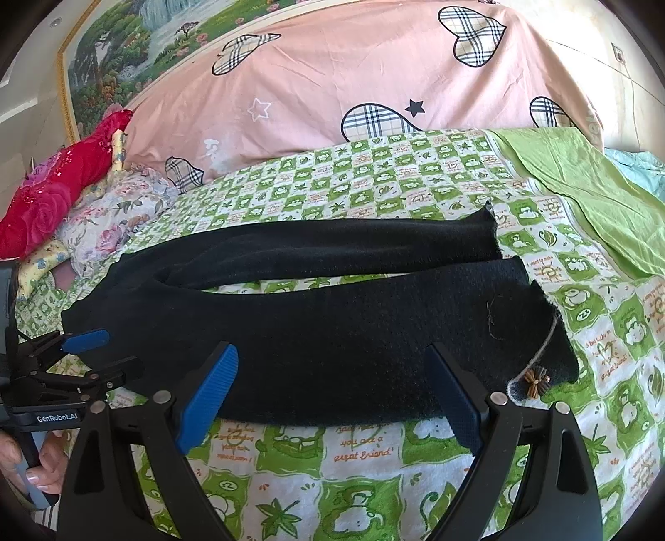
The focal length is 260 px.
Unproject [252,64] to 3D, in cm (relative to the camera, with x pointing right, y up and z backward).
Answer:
(-18.2, 49.3, -42.4)

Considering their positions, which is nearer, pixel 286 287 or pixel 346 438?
pixel 346 438

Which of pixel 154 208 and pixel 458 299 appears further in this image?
pixel 154 208

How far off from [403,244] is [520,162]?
328 millimetres

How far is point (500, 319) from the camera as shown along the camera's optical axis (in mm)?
127

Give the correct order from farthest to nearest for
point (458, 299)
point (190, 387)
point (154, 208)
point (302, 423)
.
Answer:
point (154, 208) > point (458, 299) > point (302, 423) > point (190, 387)

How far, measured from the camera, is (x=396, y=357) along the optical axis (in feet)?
0.447

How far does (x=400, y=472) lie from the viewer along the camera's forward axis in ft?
0.288

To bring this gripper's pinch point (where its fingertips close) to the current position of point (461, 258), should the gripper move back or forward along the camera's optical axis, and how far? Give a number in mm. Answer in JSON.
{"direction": "forward", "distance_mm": 48}

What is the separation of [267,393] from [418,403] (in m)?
0.090

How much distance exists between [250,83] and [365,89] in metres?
0.267

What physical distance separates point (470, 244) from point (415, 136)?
1.258ft

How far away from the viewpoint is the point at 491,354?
0.377 feet

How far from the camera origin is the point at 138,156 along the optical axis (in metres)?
0.575

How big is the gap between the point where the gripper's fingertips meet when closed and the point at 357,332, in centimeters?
3.4

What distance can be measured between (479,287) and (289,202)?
0.361 meters

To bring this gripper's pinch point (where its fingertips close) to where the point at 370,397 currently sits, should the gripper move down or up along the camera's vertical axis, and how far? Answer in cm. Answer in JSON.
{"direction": "down", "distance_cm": 2.7}

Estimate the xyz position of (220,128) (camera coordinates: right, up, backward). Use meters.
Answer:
(-0.273, 0.366, -0.519)

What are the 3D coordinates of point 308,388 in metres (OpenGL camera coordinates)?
(-0.012, -0.066, -0.138)

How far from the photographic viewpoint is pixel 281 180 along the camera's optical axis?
1.603 feet

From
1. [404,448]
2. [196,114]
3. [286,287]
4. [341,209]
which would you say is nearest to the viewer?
[404,448]

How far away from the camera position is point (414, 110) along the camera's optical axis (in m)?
0.461

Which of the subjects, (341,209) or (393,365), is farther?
(341,209)

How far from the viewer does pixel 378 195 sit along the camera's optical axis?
0.361 m

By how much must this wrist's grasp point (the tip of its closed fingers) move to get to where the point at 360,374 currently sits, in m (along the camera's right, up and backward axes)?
(0.016, -0.019, -0.006)

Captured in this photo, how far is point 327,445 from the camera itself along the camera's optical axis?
4.32 inches

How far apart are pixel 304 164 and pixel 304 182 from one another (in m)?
0.066
